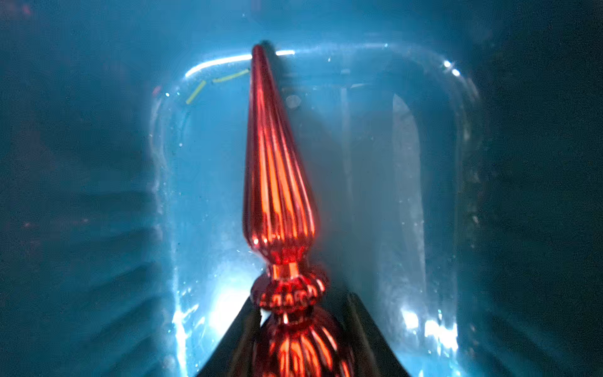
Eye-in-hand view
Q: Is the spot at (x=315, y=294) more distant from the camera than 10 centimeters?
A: no
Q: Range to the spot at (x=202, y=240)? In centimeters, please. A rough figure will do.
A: 10 centimeters
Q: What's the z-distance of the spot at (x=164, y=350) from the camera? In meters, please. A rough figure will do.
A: 0.10 meters
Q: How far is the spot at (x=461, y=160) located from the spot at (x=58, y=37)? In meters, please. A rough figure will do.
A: 0.13 meters
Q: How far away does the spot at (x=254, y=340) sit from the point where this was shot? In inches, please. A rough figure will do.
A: 3 inches
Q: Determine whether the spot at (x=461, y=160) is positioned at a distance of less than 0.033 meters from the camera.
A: no
